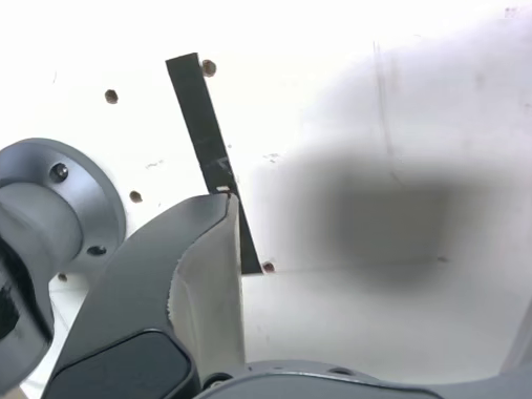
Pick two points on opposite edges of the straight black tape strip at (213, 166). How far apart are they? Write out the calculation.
Actual span ≈ 1.9 cm
Edge pixels: (202, 170), (229, 161)
Span in the image = √((229 − 202)² + (170 − 161)²) = 28 px
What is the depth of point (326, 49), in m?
0.210
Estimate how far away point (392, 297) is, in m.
0.279
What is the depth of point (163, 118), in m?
0.249
